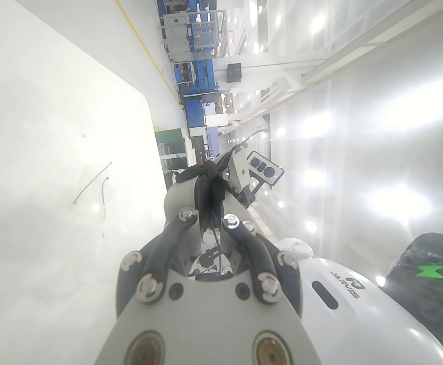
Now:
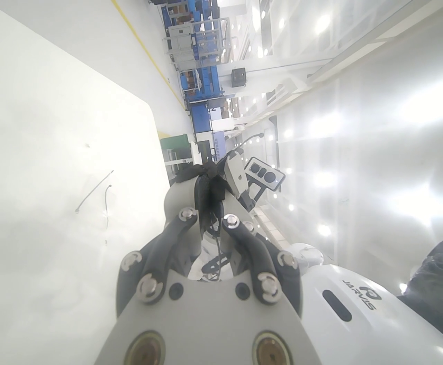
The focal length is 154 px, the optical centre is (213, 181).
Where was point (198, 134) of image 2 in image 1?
[191, 129]
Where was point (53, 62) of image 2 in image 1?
[48, 45]
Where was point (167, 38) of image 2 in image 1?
[162, 26]
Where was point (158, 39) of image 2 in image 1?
[152, 27]
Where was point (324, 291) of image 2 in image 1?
[313, 282]
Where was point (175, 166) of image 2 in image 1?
[167, 160]
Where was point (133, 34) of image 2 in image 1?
[125, 20]
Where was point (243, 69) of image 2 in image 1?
[238, 64]
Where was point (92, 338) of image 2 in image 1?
[90, 329]
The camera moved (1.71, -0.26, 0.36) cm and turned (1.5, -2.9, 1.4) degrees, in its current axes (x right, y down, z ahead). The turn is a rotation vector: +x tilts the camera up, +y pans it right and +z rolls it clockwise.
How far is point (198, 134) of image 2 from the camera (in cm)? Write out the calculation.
Match in image 1: (191, 129)
Lens distortion: small
Without the rotation = (191, 129) rotated by (-1.5, 2.9, -1.4) degrees = (198, 134)
Parallax in x = 198 − 198 = 0 px, too small to triangulate
Estimated depth ≈ 616.8 cm
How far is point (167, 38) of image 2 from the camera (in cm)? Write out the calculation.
Match in image 1: (162, 26)
Lens distortion: small
Without the rotation = (162, 26) rotated by (-1.5, 2.9, -1.4) degrees = (168, 37)
Parallax in x = 168 − 167 = 1 px, too small to triangulate
Estimated depth ≈ 388.1 cm
